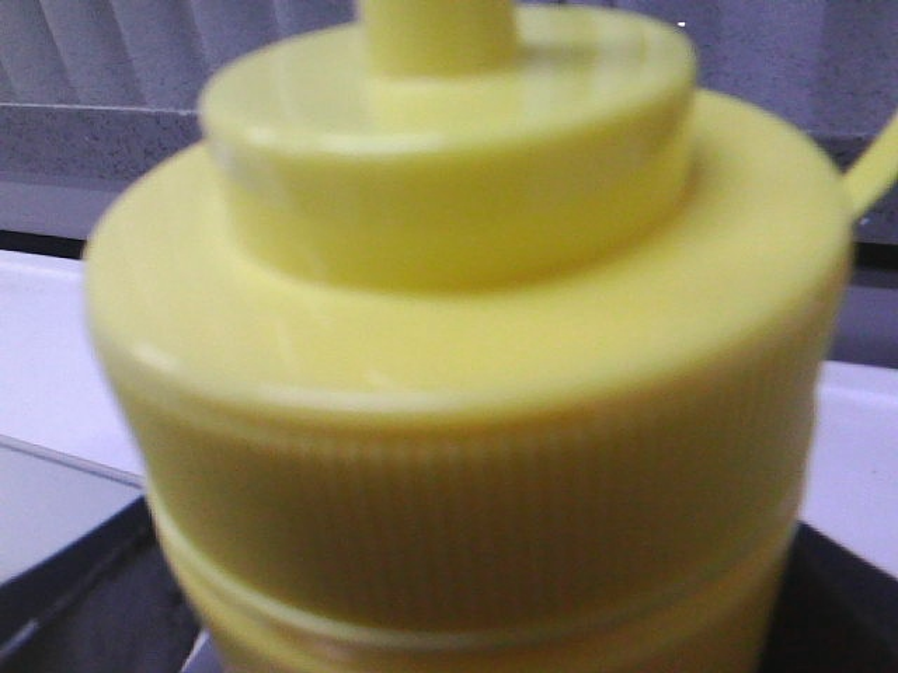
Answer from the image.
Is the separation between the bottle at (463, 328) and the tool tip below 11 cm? yes
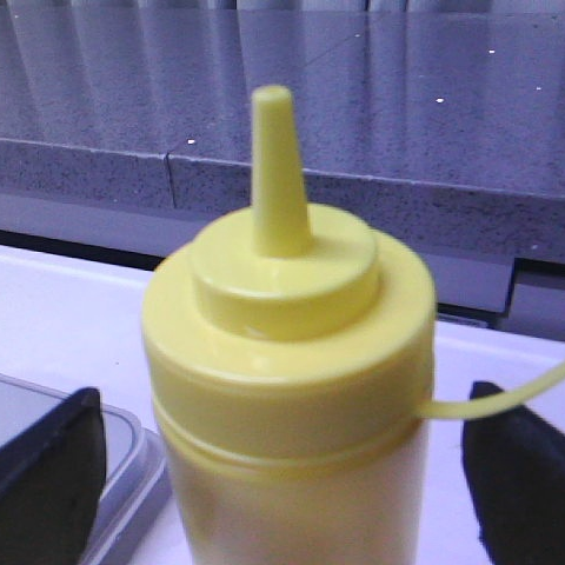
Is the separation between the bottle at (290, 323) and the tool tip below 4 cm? yes
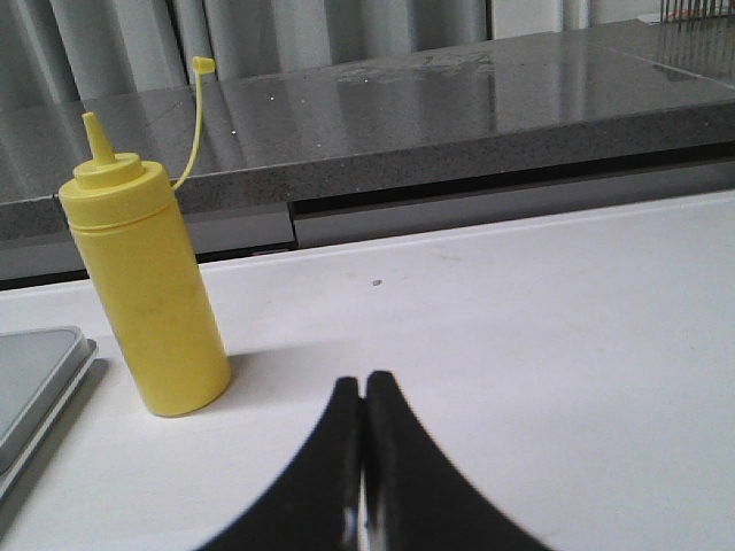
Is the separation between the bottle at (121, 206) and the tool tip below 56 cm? yes
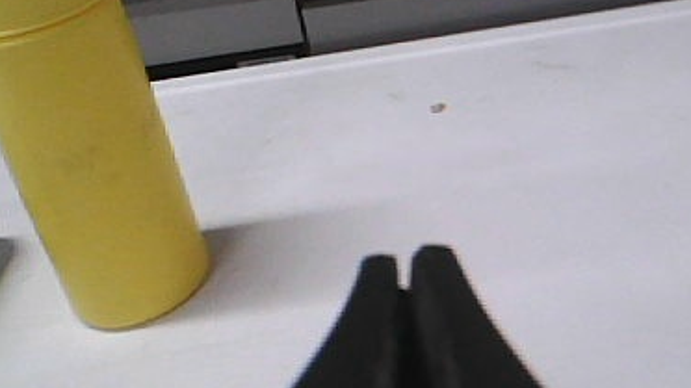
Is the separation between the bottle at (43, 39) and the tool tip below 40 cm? yes
